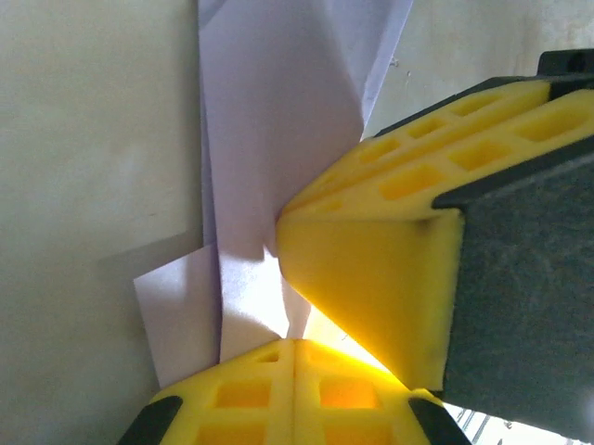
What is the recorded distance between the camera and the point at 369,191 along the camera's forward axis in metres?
0.07

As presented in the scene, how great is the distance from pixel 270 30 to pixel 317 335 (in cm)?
7.7

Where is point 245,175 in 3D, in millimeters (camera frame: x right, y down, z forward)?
(-10, -10, 77)

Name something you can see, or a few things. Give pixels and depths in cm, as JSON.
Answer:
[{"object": "folded lilac paper", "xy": [270, 139], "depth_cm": 8.0}]

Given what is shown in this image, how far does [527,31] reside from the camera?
0.578 feet

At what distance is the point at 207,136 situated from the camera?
69 millimetres

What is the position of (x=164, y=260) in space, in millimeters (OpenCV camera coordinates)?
(-23, 7, 68)

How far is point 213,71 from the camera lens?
6.8 centimetres

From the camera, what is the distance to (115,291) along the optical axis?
0.06 m

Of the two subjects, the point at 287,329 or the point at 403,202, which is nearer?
the point at 403,202

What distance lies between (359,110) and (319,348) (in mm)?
62

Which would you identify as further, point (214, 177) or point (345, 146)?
point (345, 146)

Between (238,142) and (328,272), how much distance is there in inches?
1.24

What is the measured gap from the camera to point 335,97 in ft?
0.30

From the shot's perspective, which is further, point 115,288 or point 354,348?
point 354,348

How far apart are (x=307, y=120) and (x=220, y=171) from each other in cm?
2.7

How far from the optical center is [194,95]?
0.07m

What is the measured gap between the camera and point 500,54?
159mm
